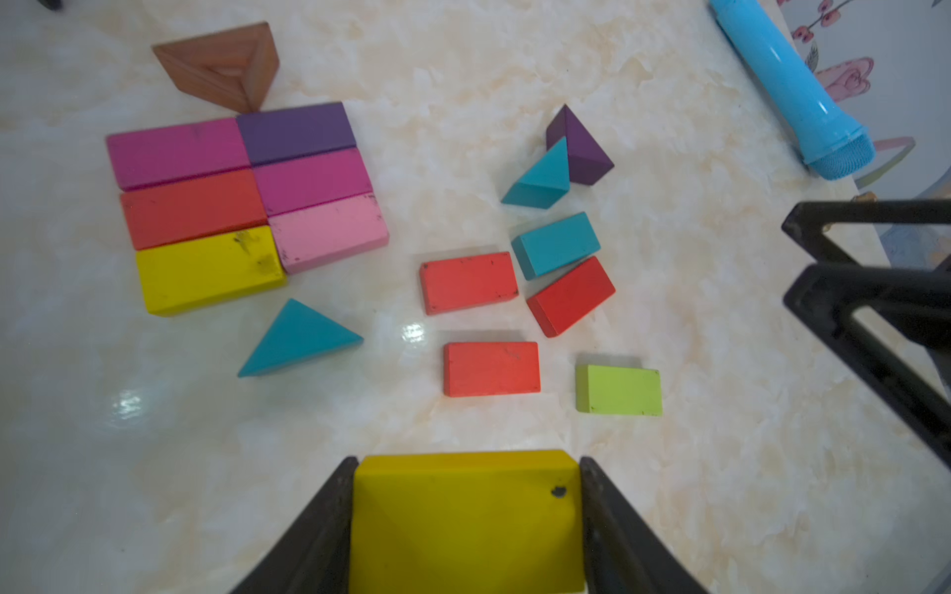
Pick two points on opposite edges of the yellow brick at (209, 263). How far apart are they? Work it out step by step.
Real span ≈ 3.2 cm
Edges: (204, 238), (218, 302)
Span in the image = √((218 - 204)² + (302 - 238)²) = 66 px
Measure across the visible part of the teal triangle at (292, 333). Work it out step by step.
Real span ≈ 2.6 cm
Edges: (284, 306), (301, 361)
Span in the image = √((301 - 284)² + (361 - 306)²) = 58 px
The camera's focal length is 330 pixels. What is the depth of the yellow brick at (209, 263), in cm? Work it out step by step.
Distance = focal length · real span / span in the image = 330 · 3.2 / 66 = 16.0 cm
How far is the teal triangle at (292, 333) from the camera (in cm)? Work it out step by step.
Distance = focal length · real span / span in the image = 330 · 2.6 / 58 = 14.8 cm
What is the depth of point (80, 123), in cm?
17.9
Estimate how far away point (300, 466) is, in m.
0.176
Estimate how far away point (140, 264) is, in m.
0.161
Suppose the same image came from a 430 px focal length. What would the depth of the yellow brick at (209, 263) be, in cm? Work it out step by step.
Distance = focal length · real span / span in the image = 430 · 3.2 / 66 = 20.8 cm
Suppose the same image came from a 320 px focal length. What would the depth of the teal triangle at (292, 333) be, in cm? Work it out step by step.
Distance = focal length · real span / span in the image = 320 · 2.6 / 58 = 14.3 cm
